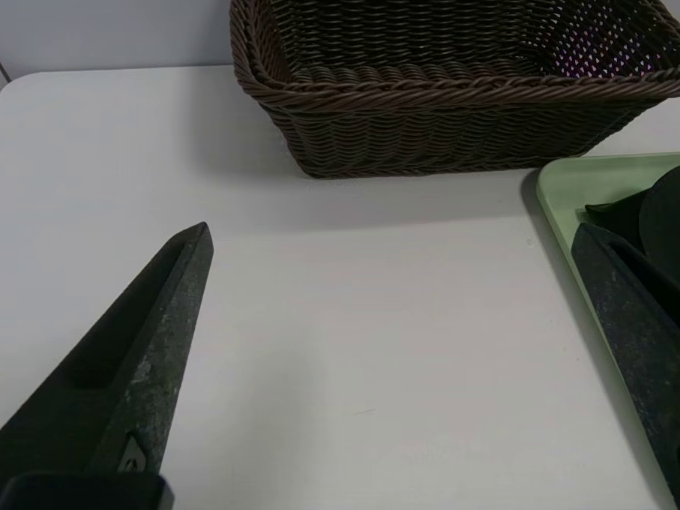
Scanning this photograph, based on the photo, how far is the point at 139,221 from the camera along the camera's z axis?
1.118 ft

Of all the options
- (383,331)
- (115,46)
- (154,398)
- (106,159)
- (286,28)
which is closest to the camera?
(154,398)

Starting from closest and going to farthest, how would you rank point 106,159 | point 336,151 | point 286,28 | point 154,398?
point 154,398 → point 336,151 → point 106,159 → point 286,28

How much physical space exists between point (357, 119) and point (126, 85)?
26.0cm

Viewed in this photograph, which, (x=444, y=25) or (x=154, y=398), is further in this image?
(x=444, y=25)

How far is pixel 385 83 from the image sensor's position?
0.882 feet

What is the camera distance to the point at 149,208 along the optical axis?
13.72 inches

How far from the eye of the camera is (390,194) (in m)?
0.359

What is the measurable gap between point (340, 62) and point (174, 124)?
6.05 inches

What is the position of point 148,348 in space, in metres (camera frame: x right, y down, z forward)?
(-0.032, 0.015, 0.081)

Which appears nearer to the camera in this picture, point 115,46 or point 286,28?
point 286,28

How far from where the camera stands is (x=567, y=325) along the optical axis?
295 mm

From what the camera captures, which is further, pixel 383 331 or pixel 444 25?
pixel 444 25

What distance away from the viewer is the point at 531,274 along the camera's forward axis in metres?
0.318

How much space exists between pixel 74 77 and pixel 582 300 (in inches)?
18.12

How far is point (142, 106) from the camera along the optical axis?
16.42 inches

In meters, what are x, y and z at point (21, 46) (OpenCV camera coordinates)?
(-0.279, -0.182, 0.422)

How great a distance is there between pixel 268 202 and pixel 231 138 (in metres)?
0.079

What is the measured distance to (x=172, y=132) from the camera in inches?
15.66

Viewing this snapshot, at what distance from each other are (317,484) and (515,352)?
135 millimetres

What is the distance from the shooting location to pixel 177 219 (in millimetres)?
343

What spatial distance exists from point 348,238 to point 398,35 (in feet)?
0.671

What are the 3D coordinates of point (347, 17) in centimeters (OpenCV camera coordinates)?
(0.6, -20.1, 40.5)
